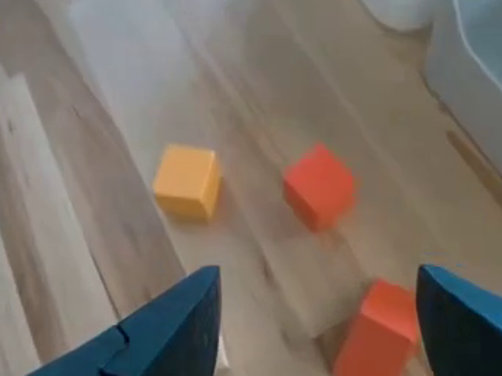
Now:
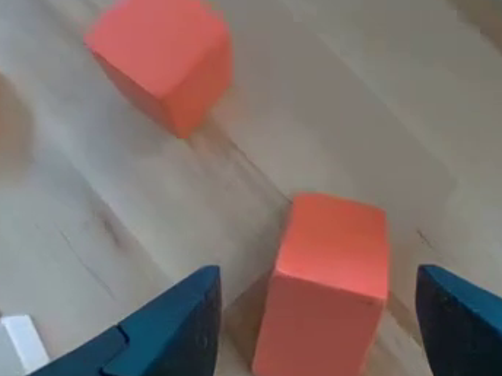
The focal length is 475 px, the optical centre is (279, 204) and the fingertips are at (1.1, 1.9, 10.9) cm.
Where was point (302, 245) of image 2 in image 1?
[376, 302]
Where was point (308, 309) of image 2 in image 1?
[373, 337]
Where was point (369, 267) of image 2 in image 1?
[410, 322]
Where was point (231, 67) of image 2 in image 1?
[352, 201]
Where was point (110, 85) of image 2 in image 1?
[282, 199]
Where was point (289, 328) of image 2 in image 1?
[361, 347]
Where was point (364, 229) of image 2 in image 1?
[409, 303]
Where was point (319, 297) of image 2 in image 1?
[381, 331]
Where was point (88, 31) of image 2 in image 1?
[283, 168]
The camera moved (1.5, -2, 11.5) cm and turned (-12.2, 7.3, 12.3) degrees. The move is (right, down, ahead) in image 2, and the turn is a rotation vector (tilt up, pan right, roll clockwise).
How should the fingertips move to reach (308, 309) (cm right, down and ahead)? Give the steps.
Same point in image 1: (373, 337)
Lens distortion: small
Corrected for the turn = (373, 337) rotated by (12.2, -7.3, -12.3) degrees = (324, 216)
Parallax in y = 216 − 309 = -93 px
Pixels from centre = 216 − 204 = 12 px
Depth = (focal length × move down − pixels from centre × move ahead) / parallax = (475 × (-2) − 12 × 11.5) / (-93) = (-950 − 138) / (-93) = -1088 / (-93) = 11.7 cm
Right of the camera = (x − centre x) × depth / focal length = (308 − 279) × 11.7 / 475 = 0.7 cm
Down from the camera = (y − centre y) × depth / focal length = (309 − 204) × 11.7 / 475 = 2.6 cm
From the fingertips = (right, down, depth) − fingertips = (0.7, 2.6, 11.7) − (1.1, 1.9, 10.9) = (-0.4, 0.7, 0.8) cm
Between the fingers? yes
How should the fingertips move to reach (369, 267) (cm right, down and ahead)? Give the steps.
Same point in image 1: (410, 322)
Lens distortion: small
Corrected for the turn = (410, 322) rotated by (12.2, -7.3, -12.3) degrees = (355, 195)
Parallax in y = 195 − 267 = -72 px
Pixels from centre = 195 − 204 = -9 px
Depth = (focal length × move down − pixels from centre × move ahead) / parallax = (475 × (-2) − (-9) × 11.5) / (-72) = (-950 − (-103.5)) / (-72) = -846.5 / (-72) = 11.8 cm
Right of the camera = (x − centre x) × depth / focal length = (369 − 279) × 11.8 / 475 = 2.2 cm
Down from the camera = (y − centre y) × depth / focal length = (267 − 204) × 11.8 / 475 = 1.6 cm
From the fingertips = (right, down, depth) − fingertips = (2.2, 1.6, 11.8) − (1.1, 1.9, 10.9) = (1.1, -0.3, 0.9) cm
Between the fingers? maybe
